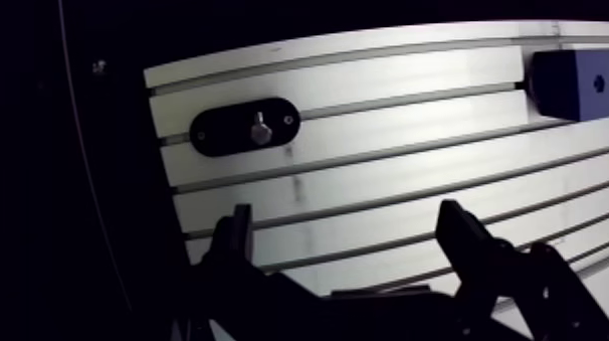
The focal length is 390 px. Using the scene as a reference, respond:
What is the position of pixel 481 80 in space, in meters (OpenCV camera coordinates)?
(0.191, -0.095, 0.375)

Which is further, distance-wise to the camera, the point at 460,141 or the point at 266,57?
the point at 460,141

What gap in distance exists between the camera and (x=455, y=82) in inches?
14.68

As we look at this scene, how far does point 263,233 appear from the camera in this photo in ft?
1.27

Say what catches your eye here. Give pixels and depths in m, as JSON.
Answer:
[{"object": "blue block", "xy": [574, 83], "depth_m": 0.320}, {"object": "black oval holder", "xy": [245, 127], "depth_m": 0.347}]

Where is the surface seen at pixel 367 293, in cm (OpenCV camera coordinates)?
(7.1, 13.7, 41.4)

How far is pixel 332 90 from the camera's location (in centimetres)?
36.3

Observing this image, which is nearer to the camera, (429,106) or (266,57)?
(266,57)

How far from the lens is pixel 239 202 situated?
14.86 inches

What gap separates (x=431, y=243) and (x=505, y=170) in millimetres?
121

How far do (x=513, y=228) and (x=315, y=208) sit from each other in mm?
250

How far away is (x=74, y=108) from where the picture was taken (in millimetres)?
342

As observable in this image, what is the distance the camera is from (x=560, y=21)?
370mm

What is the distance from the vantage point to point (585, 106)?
1.047 ft

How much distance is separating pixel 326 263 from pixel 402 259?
8.6cm

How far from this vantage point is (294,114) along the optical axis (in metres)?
0.35

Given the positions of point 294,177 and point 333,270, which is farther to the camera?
point 333,270
